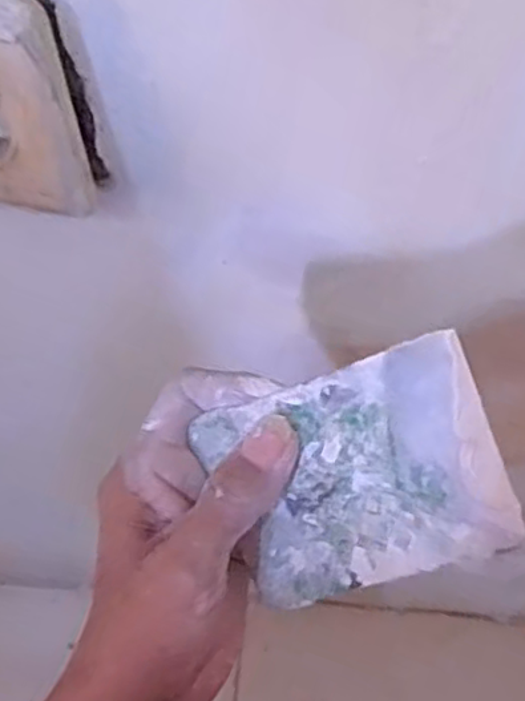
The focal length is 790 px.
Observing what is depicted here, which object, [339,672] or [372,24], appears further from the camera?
[339,672]

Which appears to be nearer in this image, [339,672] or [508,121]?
[508,121]

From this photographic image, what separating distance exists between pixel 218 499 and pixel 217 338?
0.177 m

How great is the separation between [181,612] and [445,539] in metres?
0.094

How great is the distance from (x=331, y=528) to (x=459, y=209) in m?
0.138

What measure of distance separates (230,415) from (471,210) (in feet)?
0.422

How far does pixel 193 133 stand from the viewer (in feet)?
1.038

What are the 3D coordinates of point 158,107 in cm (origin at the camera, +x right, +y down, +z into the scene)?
(-3.6, -8.6, 30.7)

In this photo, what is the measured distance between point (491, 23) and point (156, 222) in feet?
0.547

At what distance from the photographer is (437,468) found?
26.1 cm

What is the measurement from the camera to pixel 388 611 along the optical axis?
0.755 m

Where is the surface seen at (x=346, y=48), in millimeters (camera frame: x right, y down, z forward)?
(28, -96, 272)

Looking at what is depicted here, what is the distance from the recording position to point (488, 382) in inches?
15.91

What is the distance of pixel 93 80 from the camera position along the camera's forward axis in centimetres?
30.3

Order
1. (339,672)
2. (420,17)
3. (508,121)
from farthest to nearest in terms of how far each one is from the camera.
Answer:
(339,672) → (508,121) → (420,17)

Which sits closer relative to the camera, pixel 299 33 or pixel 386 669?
pixel 299 33

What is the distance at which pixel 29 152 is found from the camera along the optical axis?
0.309 metres

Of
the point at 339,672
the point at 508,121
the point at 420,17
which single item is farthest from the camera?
the point at 339,672

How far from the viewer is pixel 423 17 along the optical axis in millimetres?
261

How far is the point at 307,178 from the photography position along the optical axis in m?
0.325

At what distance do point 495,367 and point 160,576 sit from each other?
21.4 cm

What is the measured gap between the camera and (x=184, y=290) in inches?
16.30

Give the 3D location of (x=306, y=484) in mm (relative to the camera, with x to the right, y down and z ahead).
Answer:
(16, 49, 283)
